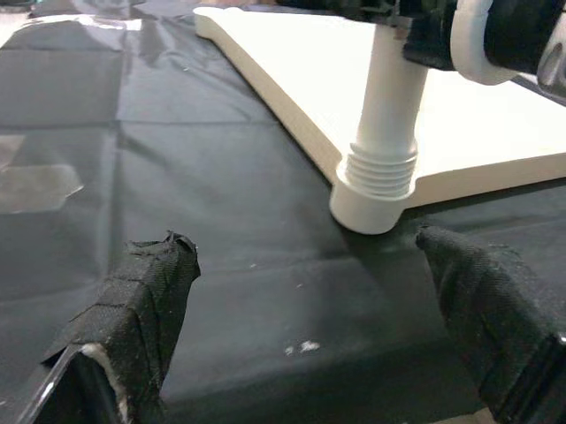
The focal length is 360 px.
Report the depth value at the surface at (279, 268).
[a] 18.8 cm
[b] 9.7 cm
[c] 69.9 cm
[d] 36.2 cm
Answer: [a] 18.8 cm
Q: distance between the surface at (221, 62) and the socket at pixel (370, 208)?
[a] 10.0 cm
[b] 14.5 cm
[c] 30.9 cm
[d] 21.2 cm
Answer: [c] 30.9 cm
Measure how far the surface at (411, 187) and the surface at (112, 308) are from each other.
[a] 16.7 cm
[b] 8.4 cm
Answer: [a] 16.7 cm
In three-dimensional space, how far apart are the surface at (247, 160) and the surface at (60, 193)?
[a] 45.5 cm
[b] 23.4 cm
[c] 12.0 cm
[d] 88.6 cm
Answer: [c] 12.0 cm
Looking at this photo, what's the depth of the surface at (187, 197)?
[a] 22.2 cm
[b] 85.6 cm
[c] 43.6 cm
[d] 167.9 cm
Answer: [a] 22.2 cm
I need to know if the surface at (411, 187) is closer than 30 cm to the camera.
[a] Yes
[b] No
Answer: [a] Yes
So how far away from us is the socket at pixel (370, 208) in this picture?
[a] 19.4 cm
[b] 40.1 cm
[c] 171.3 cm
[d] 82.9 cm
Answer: [a] 19.4 cm
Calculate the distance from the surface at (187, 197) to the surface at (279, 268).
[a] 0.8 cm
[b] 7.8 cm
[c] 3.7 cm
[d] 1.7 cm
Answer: [b] 7.8 cm
